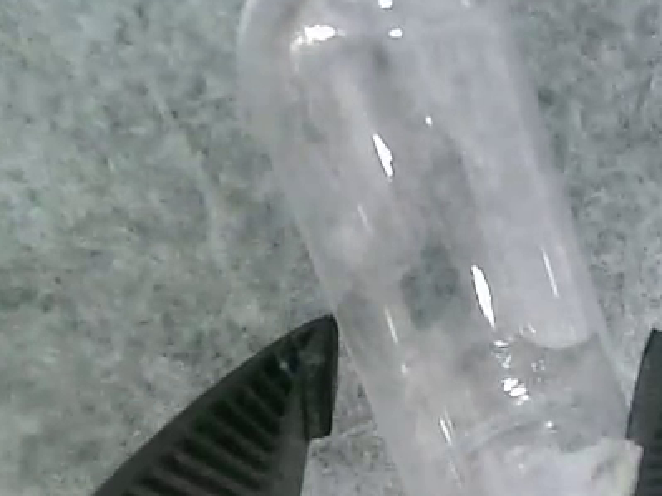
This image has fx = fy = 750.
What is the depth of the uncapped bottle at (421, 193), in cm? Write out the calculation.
Physical span ≈ 5.1 cm
Edge pixels: (301, 230), (552, 154)
Apparent span = √((552 - 301)² + (230 - 154)²) = 262 px
Depth = focal length × physical span / apparent span = 750 × 5.1 / 262 = 14.6 cm
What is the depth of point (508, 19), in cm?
14.4
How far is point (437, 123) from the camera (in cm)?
13.4
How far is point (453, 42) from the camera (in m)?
0.134
